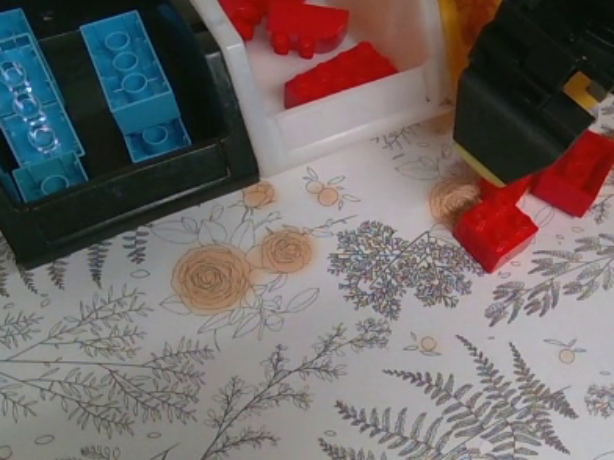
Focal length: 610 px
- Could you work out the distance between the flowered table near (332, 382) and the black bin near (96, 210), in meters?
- Best guess: 0.138 m.
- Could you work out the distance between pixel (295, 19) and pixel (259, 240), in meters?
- Best guess: 0.142 m.
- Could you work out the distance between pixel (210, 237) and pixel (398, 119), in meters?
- Best guess: 0.122 m.
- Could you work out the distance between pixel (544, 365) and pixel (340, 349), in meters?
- Best guess: 0.106 m.
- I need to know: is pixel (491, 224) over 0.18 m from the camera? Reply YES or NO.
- YES
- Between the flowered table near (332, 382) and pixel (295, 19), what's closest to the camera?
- Going with the flowered table near (332, 382).
